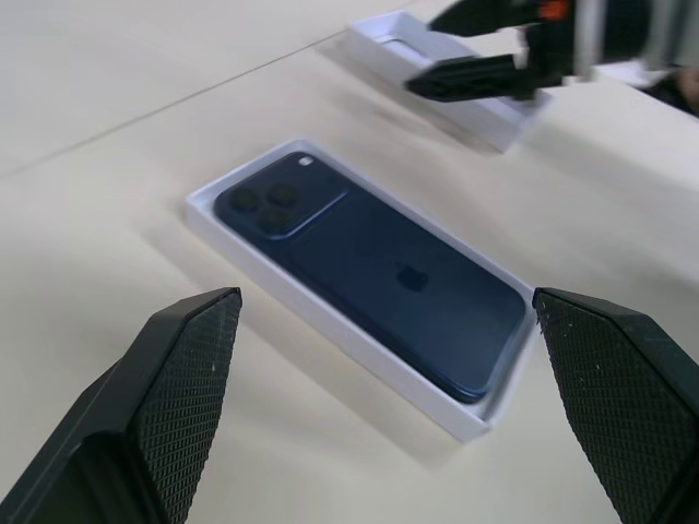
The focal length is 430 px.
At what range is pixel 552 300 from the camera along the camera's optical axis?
95 millimetres

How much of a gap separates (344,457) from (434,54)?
0.374m

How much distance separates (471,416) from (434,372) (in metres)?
0.023

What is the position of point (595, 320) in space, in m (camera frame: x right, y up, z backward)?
(0.045, -0.010, -0.079)

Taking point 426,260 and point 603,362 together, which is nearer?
point 603,362

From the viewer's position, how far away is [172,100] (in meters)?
0.268

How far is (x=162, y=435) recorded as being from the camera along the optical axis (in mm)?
63

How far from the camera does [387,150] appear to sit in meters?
0.300

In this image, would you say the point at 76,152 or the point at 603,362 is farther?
the point at 76,152

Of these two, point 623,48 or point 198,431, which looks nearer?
point 198,431

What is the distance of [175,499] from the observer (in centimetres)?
6.6

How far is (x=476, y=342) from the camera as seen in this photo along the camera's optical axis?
7.88 inches

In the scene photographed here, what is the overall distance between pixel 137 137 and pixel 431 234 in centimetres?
17.4

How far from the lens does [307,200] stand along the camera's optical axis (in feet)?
0.762

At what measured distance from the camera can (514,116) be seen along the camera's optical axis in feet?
1.120

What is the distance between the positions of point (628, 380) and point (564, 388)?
22 mm

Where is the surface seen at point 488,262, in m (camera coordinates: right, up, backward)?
(0.076, 0.001, -0.238)
